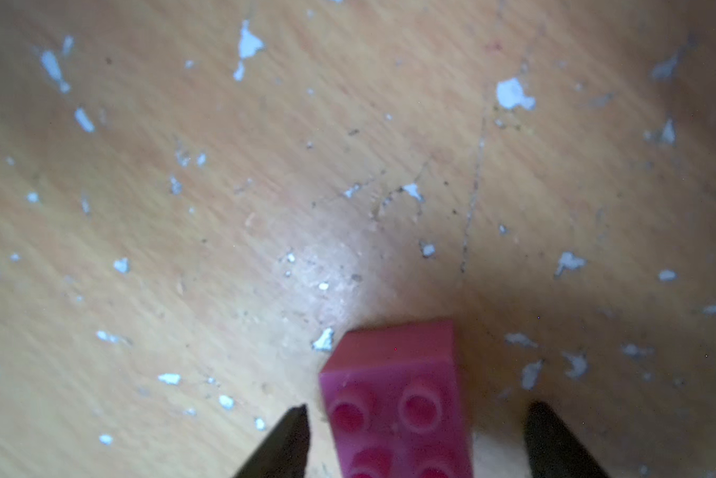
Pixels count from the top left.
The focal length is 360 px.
[request] depth of the pink square lego brick located at (389,373)
A rough figure will do.
[reply] 78 millimeters
[request] Looking through the wrist camera, do I go up or down to face the pink square lego brick located at (389,373) head-on?
[reply] up
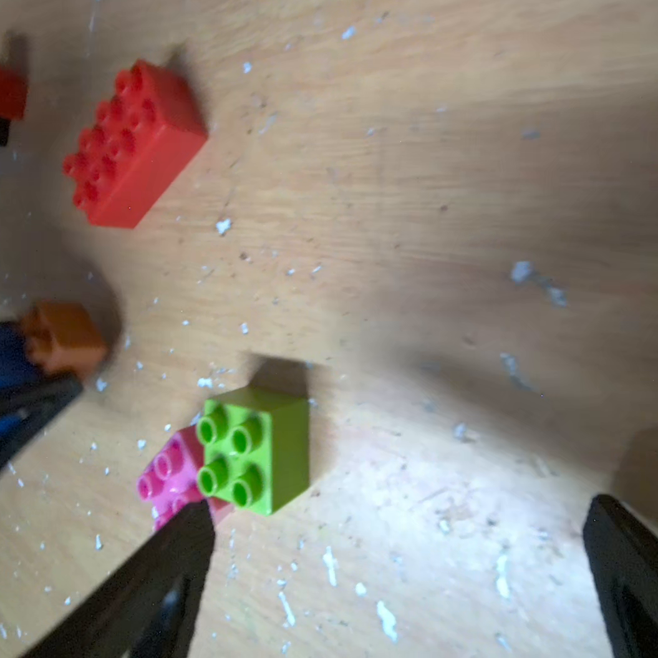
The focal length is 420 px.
[request] depth of the small square pink plastic brick located at (166,484)
A rough figure will do.
[reply] 158 millimeters
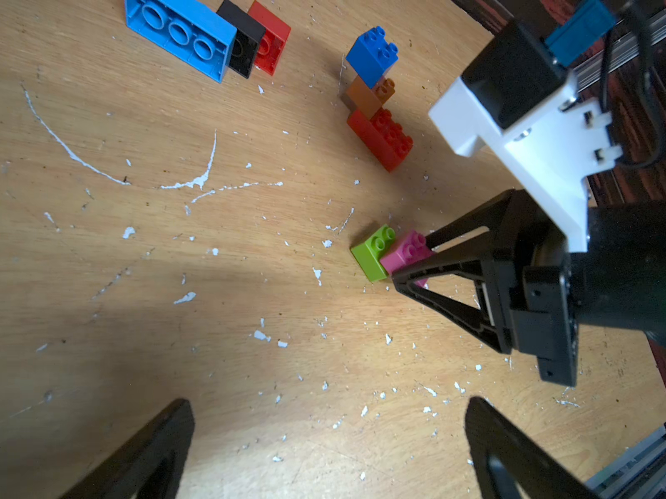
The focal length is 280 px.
[request] depth of the blue brick located at (181,25)
A rough figure will do.
[reply] 183 millimeters
